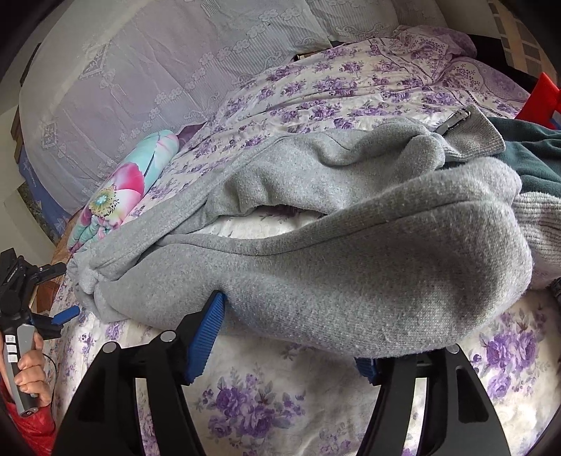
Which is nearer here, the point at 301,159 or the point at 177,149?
the point at 301,159

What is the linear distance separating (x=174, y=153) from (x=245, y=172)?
57.8 centimetres

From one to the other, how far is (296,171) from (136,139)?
78.6 cm

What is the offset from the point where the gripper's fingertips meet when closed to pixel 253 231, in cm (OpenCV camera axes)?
(-2.8, -4.4, 7.5)

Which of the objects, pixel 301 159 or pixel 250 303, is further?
pixel 301 159

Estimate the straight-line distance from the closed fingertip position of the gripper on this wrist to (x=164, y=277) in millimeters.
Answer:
104

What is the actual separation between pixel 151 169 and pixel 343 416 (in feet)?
2.177

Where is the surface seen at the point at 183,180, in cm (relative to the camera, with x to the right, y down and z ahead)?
(-21.8, -13.1, 43.5)

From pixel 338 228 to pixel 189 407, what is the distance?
15.0 centimetres

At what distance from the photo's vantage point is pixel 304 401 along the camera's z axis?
0.306 feet

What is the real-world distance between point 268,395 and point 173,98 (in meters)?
0.795

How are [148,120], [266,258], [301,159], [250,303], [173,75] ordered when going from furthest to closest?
[148,120] → [173,75] → [301,159] → [266,258] → [250,303]

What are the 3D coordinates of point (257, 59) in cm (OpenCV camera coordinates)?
(-6.5, -48.9, 43.4)

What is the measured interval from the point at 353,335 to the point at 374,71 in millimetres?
543

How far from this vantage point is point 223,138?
0.484 meters

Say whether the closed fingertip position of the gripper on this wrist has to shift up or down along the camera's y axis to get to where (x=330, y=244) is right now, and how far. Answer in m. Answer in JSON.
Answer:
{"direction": "up", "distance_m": 0.034}

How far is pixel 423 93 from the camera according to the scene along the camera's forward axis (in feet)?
0.910

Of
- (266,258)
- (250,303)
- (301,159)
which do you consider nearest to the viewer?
(250,303)

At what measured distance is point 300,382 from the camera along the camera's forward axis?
0.337 ft

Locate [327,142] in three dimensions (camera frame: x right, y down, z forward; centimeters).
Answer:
(5.0, -10.5, 21.5)

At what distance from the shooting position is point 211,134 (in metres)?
0.520

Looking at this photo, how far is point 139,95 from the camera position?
0.502 metres

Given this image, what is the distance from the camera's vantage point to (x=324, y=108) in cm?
34.8

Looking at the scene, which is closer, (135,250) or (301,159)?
(301,159)

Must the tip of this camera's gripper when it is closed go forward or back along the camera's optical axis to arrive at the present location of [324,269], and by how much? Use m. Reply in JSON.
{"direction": "back", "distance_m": 0.036}

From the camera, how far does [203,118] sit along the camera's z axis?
23.88 inches

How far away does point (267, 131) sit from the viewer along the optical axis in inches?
15.82
